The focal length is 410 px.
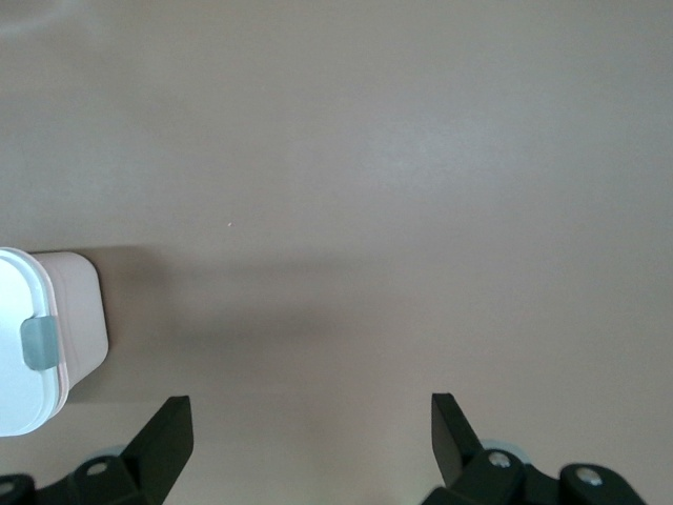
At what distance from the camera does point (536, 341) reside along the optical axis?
62.4 centimetres

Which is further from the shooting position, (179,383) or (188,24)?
(179,383)

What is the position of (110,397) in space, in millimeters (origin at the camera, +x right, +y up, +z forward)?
(-388, -244, 687)

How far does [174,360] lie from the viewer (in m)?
0.67

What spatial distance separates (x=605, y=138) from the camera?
1.893 ft

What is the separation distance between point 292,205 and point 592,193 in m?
0.44

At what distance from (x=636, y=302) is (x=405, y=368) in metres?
0.36

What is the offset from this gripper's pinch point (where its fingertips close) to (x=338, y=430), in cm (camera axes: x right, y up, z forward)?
(1.0, -23.1, 50.4)

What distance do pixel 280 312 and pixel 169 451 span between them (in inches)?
20.43

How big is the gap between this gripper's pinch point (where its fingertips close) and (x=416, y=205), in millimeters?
481

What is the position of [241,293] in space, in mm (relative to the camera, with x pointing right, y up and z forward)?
(-155, -62, 646)

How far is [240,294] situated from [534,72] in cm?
54.5

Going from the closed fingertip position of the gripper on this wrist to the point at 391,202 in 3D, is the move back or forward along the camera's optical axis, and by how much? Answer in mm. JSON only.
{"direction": "forward", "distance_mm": 446}

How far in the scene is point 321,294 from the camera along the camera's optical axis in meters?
0.64

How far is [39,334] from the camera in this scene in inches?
19.77

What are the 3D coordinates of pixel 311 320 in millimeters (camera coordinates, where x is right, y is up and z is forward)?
(-43, -105, 645)

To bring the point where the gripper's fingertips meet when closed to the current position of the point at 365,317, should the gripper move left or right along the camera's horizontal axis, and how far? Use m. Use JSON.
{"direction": "right", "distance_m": 0.052}

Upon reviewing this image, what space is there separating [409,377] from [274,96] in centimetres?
47.9

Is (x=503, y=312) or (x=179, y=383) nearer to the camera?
(x=503, y=312)

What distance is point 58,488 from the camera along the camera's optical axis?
109 mm

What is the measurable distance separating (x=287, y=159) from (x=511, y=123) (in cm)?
33.0

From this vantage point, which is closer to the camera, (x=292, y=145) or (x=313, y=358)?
(x=292, y=145)

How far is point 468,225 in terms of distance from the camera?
0.61 metres

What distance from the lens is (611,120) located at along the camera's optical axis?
22.56 inches

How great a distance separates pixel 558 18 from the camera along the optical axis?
559 mm
